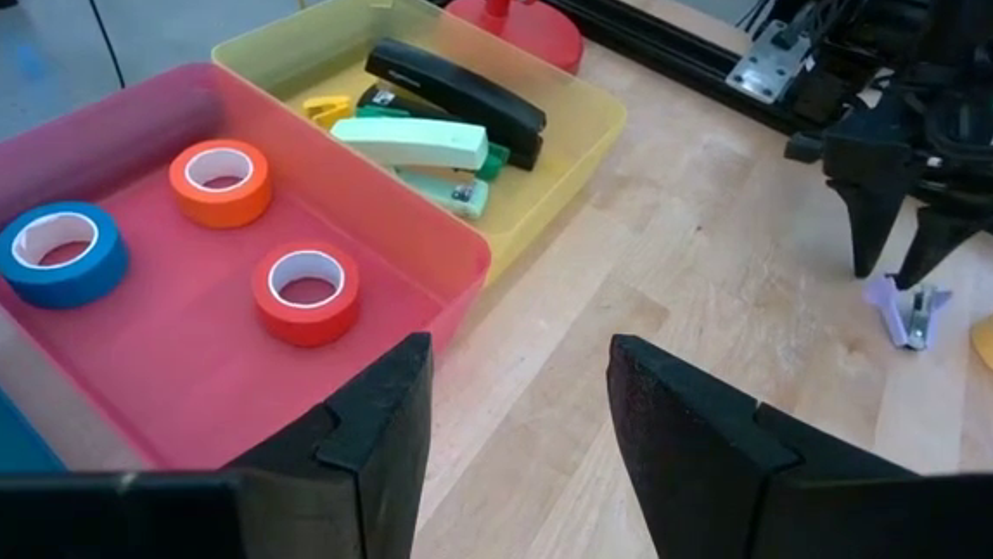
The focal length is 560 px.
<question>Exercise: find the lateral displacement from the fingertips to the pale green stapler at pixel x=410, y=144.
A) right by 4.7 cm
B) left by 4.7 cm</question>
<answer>B)</answer>
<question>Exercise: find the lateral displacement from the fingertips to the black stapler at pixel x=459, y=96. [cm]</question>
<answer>Left by 1.6 cm</answer>
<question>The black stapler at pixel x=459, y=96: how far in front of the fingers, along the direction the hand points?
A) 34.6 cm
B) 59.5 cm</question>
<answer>A)</answer>
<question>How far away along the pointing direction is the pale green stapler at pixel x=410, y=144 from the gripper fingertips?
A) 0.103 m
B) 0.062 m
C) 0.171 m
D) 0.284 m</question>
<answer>D)</answer>
